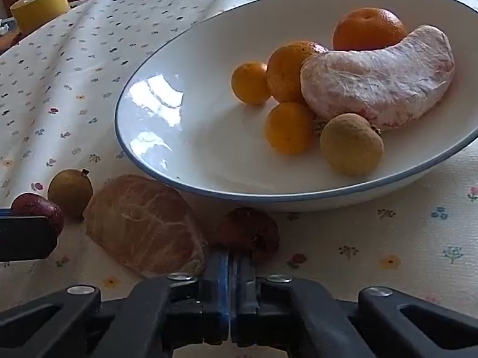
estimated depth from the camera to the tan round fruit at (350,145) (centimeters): 19.1
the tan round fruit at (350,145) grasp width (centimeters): 2.5
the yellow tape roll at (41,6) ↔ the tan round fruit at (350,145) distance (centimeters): 52.1
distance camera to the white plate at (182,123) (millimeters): 261
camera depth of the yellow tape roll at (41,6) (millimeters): 565
